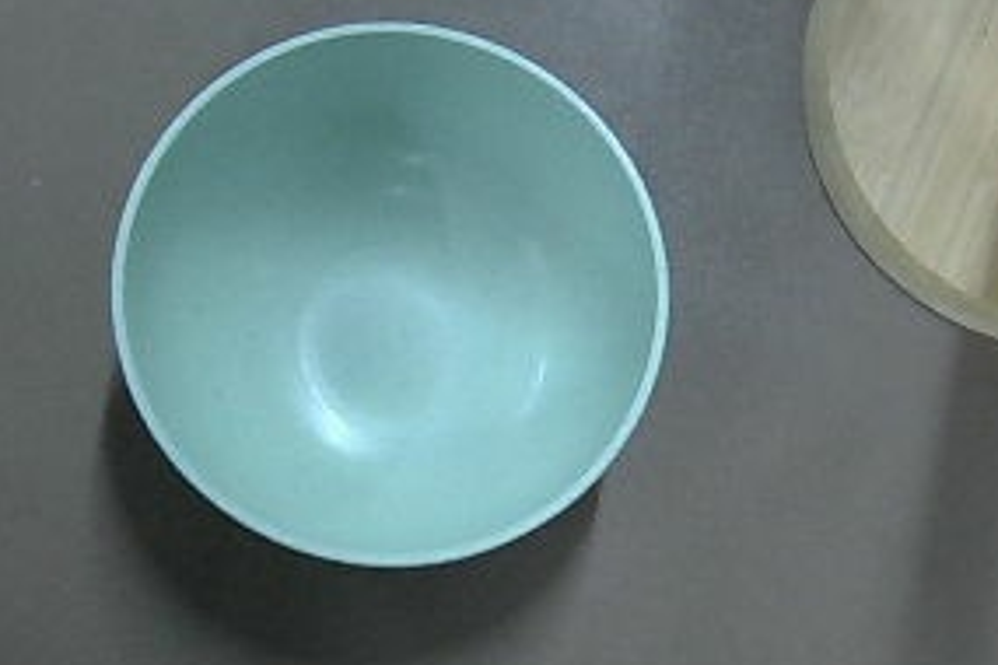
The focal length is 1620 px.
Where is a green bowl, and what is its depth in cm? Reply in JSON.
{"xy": [393, 285], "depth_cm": 44.0}
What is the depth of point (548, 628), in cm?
44.3
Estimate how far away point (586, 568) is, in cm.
44.5
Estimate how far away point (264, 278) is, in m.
0.429
